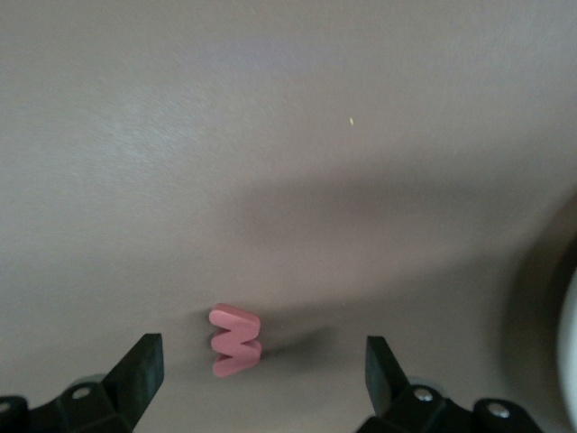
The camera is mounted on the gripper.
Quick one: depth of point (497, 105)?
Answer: 15.9 centimeters
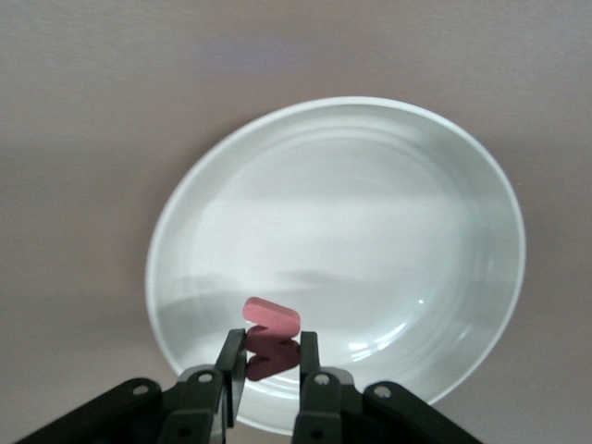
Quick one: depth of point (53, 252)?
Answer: 18.9 centimeters
